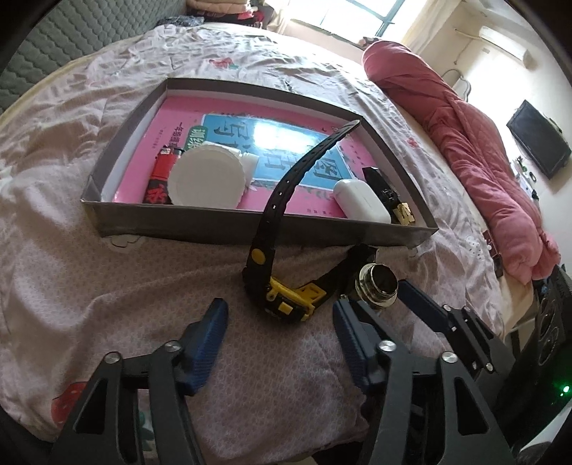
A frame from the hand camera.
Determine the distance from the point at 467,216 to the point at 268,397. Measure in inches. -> Approx. 18.7 in.
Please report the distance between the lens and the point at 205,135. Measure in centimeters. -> Approx. 19.5 cm.
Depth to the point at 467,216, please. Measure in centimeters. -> Approx. 33.5 cm.
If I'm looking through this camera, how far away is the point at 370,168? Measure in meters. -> Approx. 0.226 m.
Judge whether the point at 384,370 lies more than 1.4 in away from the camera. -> Yes.
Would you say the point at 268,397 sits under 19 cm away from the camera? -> Yes.
